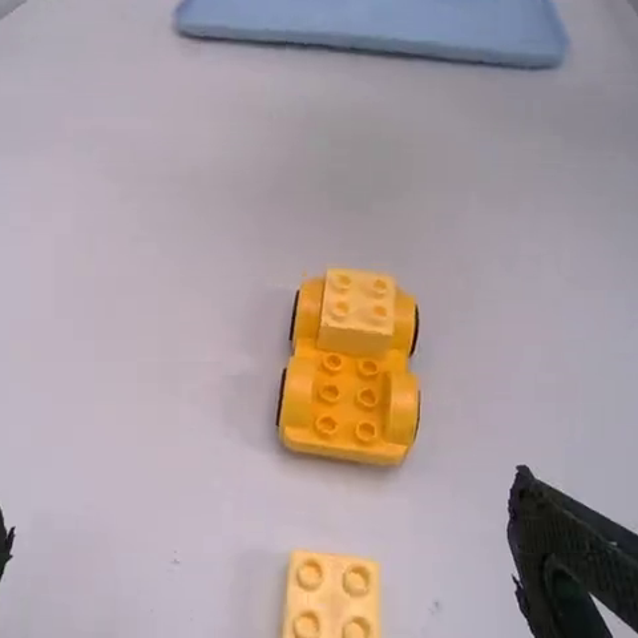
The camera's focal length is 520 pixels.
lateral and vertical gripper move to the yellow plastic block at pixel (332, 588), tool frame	right: 26 mm; down: 86 mm
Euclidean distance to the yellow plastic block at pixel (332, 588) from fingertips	103 mm
